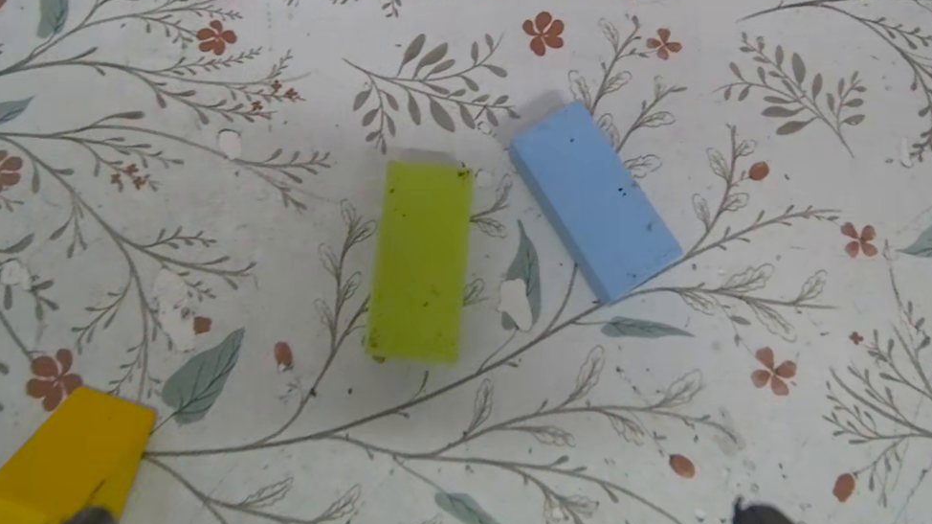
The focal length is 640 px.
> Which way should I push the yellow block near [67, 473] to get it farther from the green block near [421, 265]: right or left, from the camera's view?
left
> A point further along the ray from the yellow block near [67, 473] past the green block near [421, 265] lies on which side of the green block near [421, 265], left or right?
right
